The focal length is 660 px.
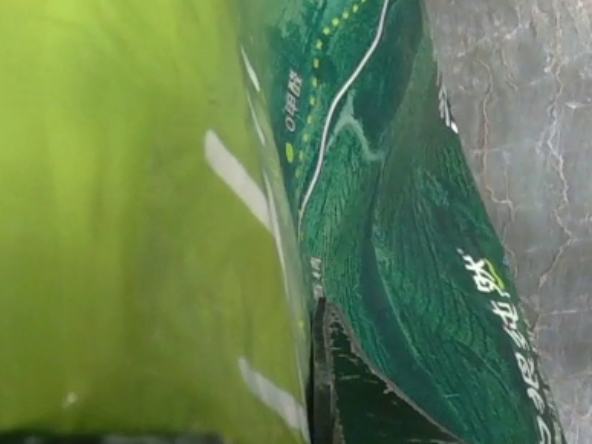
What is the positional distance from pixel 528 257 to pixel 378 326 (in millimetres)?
180

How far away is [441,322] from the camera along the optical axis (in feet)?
0.611

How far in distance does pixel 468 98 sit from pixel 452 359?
174mm

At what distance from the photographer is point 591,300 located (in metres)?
0.309

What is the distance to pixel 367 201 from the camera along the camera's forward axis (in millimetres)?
165

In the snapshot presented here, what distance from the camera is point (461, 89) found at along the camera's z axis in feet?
1.053

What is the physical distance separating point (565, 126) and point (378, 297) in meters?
0.189

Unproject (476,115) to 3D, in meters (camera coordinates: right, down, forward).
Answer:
(0.088, -0.052, 0.319)

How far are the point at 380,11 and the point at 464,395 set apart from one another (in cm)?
10.6

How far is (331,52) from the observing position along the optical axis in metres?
0.154

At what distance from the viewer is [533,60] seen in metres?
0.309

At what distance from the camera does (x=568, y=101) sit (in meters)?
0.306

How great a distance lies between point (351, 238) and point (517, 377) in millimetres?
79

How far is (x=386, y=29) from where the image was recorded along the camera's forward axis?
17.9 centimetres

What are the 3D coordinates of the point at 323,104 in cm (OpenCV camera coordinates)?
(0.6, -2.6, 14.9)

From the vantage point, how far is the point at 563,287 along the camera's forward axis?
31.2cm

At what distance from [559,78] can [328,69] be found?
0.195 metres

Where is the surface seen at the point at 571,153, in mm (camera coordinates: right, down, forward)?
(130, -32, 307)
